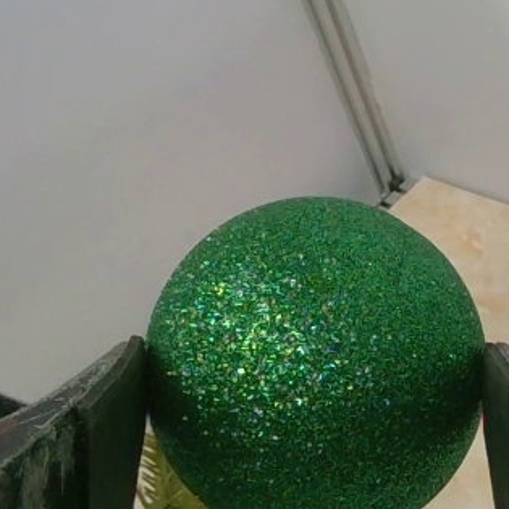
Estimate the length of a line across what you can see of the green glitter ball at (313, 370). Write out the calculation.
Actual span ≈ 6.3 cm
Opposite edges: (152, 370), (479, 370)
Span in pixels = 479 - 152 = 327 px
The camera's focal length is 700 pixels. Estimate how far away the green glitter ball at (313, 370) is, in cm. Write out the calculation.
Distance = focal length · actual span / span in pixels = 700 · 6.3 / 327 = 13.5 cm
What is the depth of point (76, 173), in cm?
68.0
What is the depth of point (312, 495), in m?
0.126
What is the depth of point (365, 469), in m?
0.126
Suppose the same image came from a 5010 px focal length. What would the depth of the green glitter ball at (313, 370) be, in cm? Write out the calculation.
Distance = focal length · actual span / span in pixels = 5010 · 6.3 / 327 = 96.5 cm
